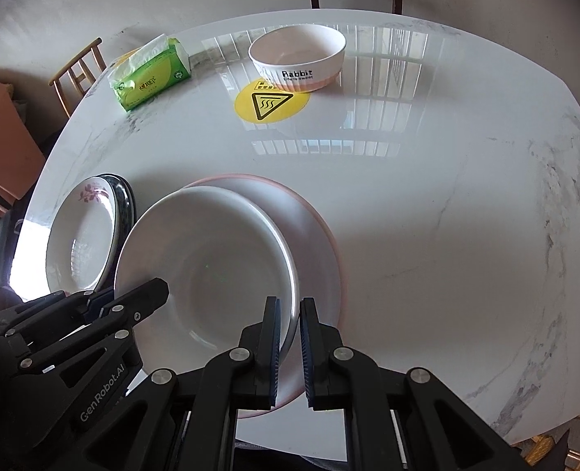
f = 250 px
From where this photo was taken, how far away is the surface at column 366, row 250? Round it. 21 centimetres
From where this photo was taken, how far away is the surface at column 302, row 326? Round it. 10 centimetres
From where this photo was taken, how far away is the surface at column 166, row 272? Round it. 15 centimetres
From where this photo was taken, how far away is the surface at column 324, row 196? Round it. 23 centimetres
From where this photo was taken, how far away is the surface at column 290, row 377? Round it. 11 centimetres
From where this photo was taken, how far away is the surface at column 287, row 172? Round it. 25 centimetres
